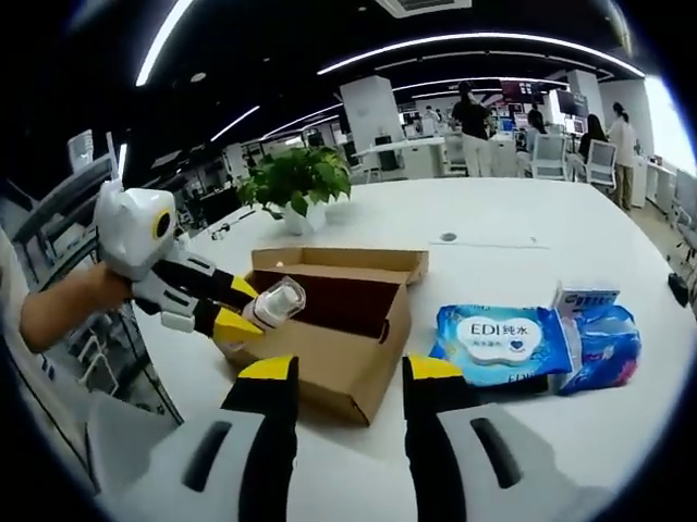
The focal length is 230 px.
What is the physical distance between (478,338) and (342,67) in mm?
5139

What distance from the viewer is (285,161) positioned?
23.03 inches

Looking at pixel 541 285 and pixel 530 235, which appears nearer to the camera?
pixel 541 285

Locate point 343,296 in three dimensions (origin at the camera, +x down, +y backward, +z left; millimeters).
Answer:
(57, -325, 9)

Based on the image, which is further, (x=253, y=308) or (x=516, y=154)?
(x=516, y=154)

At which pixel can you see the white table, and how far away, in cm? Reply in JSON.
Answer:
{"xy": [490, 234], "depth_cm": 46.5}

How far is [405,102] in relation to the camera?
16.262ft

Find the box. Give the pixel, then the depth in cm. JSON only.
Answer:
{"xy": [349, 348], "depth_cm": 30.8}

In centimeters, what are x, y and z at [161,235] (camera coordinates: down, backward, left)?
(-1.9, -15.3, 16.8)

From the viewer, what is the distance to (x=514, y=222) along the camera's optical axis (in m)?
0.48

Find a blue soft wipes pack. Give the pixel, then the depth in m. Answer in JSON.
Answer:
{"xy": [505, 343], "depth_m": 0.199}

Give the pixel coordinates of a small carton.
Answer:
(585,297)

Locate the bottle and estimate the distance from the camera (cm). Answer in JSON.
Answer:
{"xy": [278, 300], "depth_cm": 18.8}

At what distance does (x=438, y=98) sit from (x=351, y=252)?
6.25 m

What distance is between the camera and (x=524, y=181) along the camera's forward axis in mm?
718

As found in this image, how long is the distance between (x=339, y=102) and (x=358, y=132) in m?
1.06

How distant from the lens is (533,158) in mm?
1631

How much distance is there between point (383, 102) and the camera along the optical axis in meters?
4.40

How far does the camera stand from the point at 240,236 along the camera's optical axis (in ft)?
3.22

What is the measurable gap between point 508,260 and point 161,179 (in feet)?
22.20

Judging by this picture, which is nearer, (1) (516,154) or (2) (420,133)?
(1) (516,154)

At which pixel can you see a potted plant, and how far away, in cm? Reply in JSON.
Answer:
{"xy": [298, 178], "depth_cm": 63.0}

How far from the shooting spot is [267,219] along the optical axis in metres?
1.10
